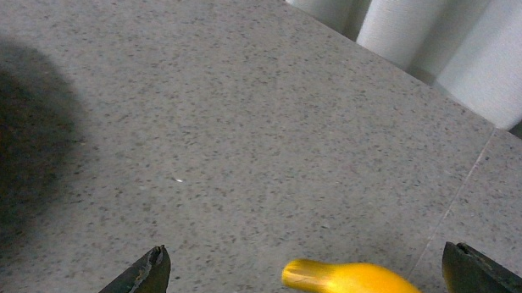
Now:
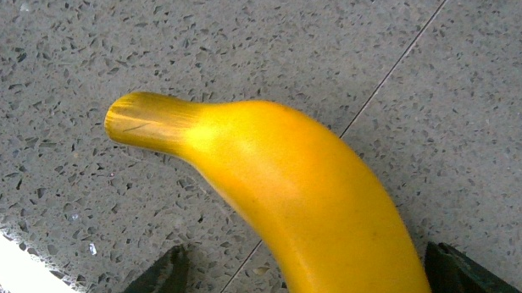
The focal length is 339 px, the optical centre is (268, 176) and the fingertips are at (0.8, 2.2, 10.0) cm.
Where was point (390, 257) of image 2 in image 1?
out of view
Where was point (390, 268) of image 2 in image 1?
out of view
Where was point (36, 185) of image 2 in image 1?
out of view
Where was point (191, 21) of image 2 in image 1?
[315, 211]
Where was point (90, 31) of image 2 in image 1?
[264, 223]
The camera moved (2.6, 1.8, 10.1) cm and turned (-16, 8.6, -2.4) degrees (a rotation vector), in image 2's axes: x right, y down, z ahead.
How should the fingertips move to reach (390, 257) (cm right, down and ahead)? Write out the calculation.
Same point in image 1: out of view, so can't triangulate
Depth by eye ~ 8.5 cm
Right of the camera = (x - centre x) * depth / focal length = (390 - 268) * 8.5 / 339 = 3.1 cm
Down from the camera = (y - centre y) * depth / focal length = (257 - 176) * 8.5 / 339 = 2.0 cm
Offset = (right, down, depth) - fingertips = (3.1, 2.0, 8.5) - (0.8, 2.2, 10.0) = (2.3, -0.2, -1.5) cm
If I closed now, would that point be between the fingertips? maybe
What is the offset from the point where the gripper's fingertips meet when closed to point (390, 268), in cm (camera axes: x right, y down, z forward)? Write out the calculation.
Same point in image 1: out of view, so can't triangulate
Depth by eye ~ 8.4 cm
Right of the camera = (x - centre x) * depth / focal length = (390 - 268) * 8.4 / 339 = 3.0 cm
Down from the camera = (y - centre y) * depth / focal length = (268 - 176) * 8.4 / 339 = 2.3 cm
Offset = (right, down, depth) - fingertips = (3.0, 2.3, 8.4) - (0.8, 2.2, 10.0) = (2.2, 0.1, -1.6) cm
If I closed now, would that point be between the fingertips? maybe
